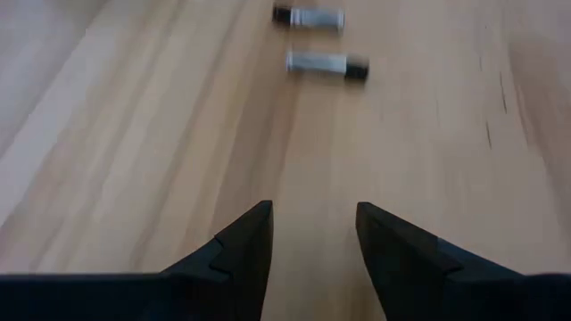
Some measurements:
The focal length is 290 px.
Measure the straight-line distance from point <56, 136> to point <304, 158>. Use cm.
12.7 cm
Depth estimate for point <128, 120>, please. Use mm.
149 mm
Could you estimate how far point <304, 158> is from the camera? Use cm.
13.4 cm
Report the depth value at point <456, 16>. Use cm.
17.3 cm
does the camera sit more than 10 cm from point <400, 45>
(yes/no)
yes
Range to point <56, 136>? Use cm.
14.6 cm
